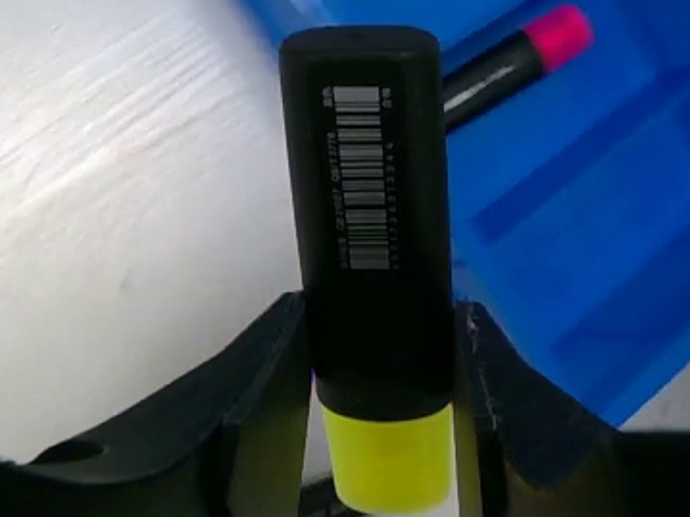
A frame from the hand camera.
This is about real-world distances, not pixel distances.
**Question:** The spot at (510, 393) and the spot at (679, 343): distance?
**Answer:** That's roughly 26.7 centimetres.

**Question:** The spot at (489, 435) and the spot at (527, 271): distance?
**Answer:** That's roughly 32.2 centimetres.

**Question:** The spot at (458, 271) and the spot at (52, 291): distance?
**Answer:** That's roughly 17.2 centimetres.

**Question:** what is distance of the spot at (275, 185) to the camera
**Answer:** That's 35.7 centimetres.

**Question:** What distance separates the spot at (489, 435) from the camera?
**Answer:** Approximately 8.1 centimetres.

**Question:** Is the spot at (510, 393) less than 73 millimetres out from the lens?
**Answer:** no

